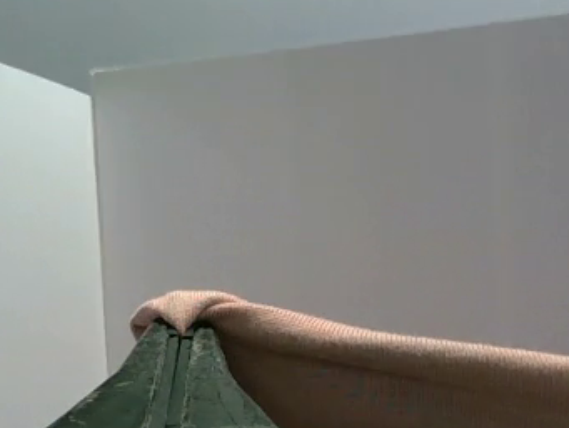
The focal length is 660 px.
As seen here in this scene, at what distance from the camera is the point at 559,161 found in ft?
1.93

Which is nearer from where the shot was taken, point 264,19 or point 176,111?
point 176,111

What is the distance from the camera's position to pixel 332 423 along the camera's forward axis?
0.13m

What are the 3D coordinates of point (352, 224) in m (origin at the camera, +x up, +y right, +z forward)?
(-0.011, 0.062, 0.619)

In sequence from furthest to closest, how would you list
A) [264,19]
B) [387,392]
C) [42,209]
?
[264,19] → [42,209] → [387,392]

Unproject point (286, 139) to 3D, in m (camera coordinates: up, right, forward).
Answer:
(0.069, 0.000, 0.630)

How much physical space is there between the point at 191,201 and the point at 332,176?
140 millimetres

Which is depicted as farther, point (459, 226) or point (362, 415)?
point (459, 226)

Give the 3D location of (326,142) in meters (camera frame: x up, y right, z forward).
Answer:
(0.065, 0.037, 0.623)

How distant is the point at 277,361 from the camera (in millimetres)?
132

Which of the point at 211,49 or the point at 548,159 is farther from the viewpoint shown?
the point at 211,49

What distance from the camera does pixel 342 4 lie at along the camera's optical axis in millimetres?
699

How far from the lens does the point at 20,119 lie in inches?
21.25

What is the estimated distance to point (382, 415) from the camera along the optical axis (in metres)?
0.13

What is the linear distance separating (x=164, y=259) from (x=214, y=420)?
575 mm

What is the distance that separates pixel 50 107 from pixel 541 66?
43.0 cm

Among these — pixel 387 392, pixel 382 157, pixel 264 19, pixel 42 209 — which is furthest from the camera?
pixel 264 19

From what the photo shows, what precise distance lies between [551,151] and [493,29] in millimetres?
116

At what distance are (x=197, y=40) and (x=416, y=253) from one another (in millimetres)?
328

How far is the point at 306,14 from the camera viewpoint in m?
0.70

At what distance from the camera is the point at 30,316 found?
528 mm

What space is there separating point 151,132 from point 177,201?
0.242 feet

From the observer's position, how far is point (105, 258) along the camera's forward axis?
0.66 metres
